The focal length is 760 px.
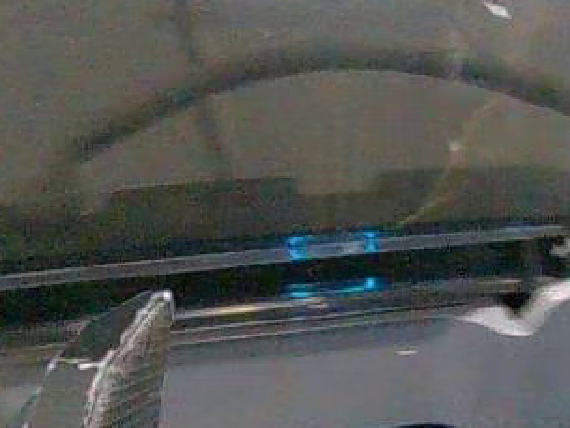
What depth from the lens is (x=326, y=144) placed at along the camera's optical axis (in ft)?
1.143

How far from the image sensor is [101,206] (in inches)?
13.58

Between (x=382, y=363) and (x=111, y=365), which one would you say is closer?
(x=111, y=365)

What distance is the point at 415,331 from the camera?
35.7cm

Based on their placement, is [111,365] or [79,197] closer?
[111,365]

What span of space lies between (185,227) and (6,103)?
0.092 metres

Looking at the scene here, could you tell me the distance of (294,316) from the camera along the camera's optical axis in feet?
1.145

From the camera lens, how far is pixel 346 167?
35.4 centimetres

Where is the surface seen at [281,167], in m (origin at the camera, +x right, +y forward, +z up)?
(-0.002, 0.350, 0.021)

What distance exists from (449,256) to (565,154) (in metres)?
0.073

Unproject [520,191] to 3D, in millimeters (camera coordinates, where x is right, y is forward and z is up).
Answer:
(113, 367, 11)

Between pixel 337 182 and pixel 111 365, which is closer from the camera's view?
pixel 111 365

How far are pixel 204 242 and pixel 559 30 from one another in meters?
0.184

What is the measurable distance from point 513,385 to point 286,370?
0.375ft

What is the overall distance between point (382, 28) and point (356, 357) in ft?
0.490

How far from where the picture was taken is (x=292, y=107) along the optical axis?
0.339 metres

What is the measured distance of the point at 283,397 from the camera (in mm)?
362

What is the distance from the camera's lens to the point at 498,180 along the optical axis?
1.195 feet

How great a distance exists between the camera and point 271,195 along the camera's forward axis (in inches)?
14.00

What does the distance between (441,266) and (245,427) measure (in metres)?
0.124

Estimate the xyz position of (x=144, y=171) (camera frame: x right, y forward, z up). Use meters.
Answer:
(-0.062, 0.341, 0.018)
